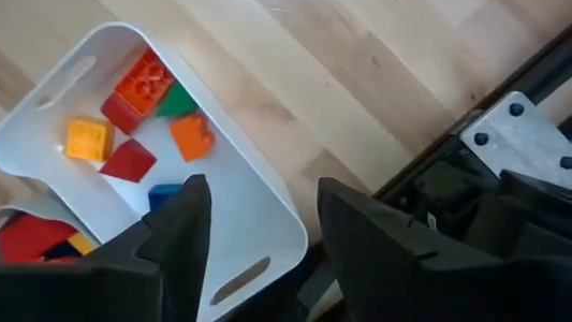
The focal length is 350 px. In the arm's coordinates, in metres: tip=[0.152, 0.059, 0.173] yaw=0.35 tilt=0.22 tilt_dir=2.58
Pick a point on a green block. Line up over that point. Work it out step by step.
Green block: at (177, 105)
Spot straight below the gripper: (279, 112)
Gap right in the image ≈ -0.078 m
Gap up in the image ≈ 0.008 m
Image right, in the arm's axes = (cos(yaw), sin(yaw)) = (cos(0.35), sin(0.35)) = (0.939, 0.343)
Image up, in the arm's axes = (-sin(yaw), cos(yaw)) = (-0.343, 0.939)
Move = gap right × image right + gap up × image up = -0.078 × (0.939, 0.343) + 0.008 × (-0.343, 0.939) = (-0.076, -0.019) m
New position = tip + move = (0.152, 0.059) + (-0.076, -0.019) = (0.076, 0.040) m
Distance to move = √((-0.076)² + (-0.019)²) = 0.078 m
Lined up to begin with (within 0.02 m)? 0.078 ≥ 0.02, so no
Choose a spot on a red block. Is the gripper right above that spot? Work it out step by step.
Red block: at (132, 160)
Spot straight below the gripper: (279, 112)
Gap right in the image ≈ -0.125 m
Gap up in the image ≈ -0.042 m
Image right, in the arm's axes = (cos(yaw), sin(yaw)) = (cos(0.35), sin(0.35)) = (0.939, 0.343)
Image up, in the arm's axes = (-sin(yaw), cos(yaw)) = (-0.343, 0.939)
Move = gap right × image right + gap up × image up = -0.125 × (0.939, 0.343) + (-0.042) × (-0.343, 0.939) = (-0.103, -0.082) m
New position = tip + move = (0.152, 0.059) + (-0.103, -0.082) = (0.049, -0.023) m
Distance to move = √((-0.103)² + (-0.082)²) = 0.132 m
Lined up (within 0.02 m)? 0.132 ≥ 0.02, so no
